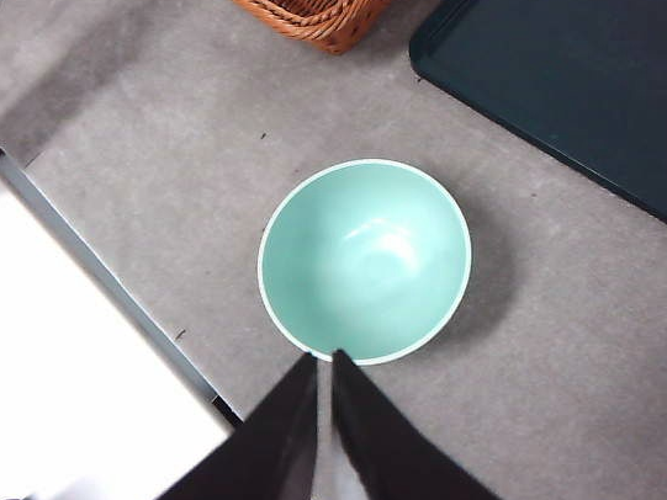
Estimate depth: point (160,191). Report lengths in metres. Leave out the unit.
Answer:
0.424
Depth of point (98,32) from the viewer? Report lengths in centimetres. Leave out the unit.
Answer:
50.3
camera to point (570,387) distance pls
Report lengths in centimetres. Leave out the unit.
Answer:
30.9
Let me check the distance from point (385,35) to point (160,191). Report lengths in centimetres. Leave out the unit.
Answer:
20.9
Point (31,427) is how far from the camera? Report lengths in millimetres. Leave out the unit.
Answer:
383
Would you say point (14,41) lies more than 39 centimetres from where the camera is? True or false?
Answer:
True
